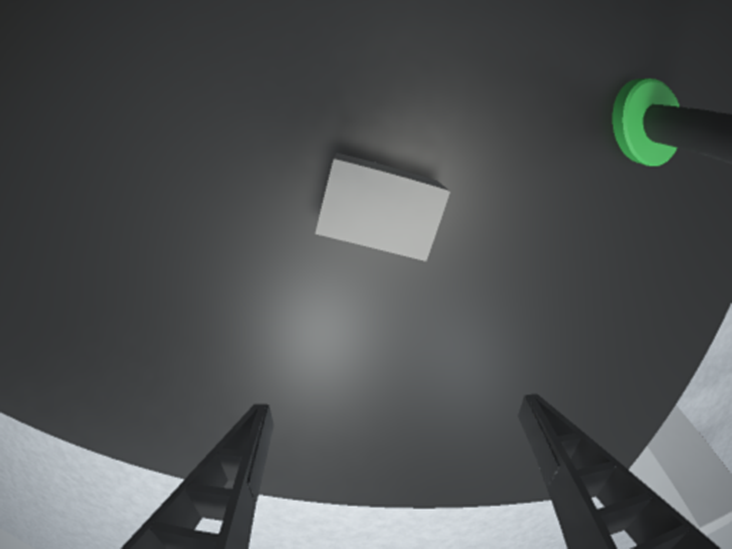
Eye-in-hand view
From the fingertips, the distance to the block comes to 8.1 inches.
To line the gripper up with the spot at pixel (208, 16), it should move 5.6 inches left and 6.8 inches up.
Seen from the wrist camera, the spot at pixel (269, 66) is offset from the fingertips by 3.4 inches left.
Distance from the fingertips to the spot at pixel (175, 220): 12.3 inches.
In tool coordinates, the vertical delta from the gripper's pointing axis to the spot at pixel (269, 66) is 4.7 inches up.
